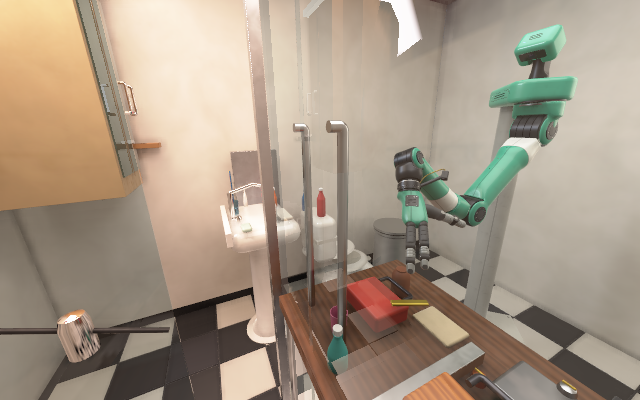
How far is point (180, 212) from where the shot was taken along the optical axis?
1.746 metres

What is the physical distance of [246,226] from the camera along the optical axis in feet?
4.190

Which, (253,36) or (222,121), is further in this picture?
(222,121)

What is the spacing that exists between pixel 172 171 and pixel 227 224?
0.678 m

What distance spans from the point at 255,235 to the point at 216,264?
89.3cm

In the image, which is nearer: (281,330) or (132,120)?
(281,330)

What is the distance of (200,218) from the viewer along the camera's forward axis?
181.5cm

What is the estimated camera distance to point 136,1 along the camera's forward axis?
1.368 meters

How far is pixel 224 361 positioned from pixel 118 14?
7.170 feet

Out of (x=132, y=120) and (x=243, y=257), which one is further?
(x=243, y=257)

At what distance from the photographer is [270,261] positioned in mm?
942

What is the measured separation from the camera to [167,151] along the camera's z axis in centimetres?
161.6

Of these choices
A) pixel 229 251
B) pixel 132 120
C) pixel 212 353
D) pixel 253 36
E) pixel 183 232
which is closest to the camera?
pixel 253 36

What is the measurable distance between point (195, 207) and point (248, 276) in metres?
0.768

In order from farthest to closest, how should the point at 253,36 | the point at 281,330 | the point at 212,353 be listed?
the point at 212,353 → the point at 281,330 → the point at 253,36

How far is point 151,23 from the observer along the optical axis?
141.8 cm

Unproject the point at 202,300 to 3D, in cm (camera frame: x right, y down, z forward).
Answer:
(-98.8, 84.5, 198.7)

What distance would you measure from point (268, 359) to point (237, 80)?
1.916 meters

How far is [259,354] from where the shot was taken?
158.1cm

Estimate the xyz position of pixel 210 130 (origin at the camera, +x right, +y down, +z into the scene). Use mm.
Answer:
(-784, -498, 1693)

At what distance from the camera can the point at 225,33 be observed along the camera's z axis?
1.585 meters

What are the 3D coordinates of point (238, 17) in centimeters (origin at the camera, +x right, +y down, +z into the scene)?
(-54.9, -123.0, 159.3)

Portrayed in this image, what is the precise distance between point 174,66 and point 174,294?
5.453 feet
